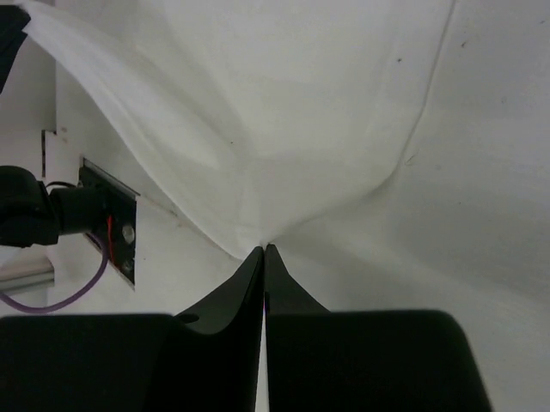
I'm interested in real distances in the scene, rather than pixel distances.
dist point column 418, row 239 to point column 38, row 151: 741 mm
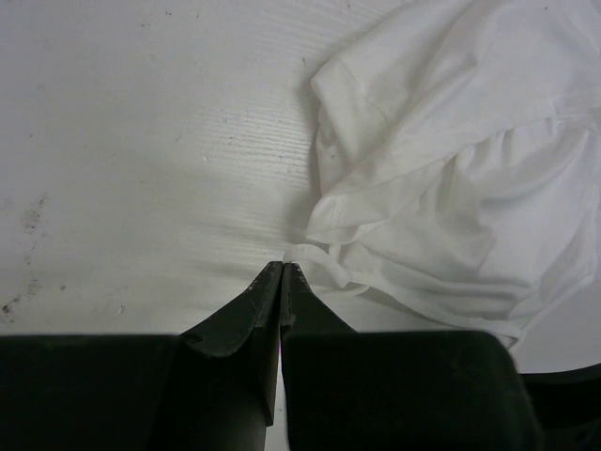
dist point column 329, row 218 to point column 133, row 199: 110 mm
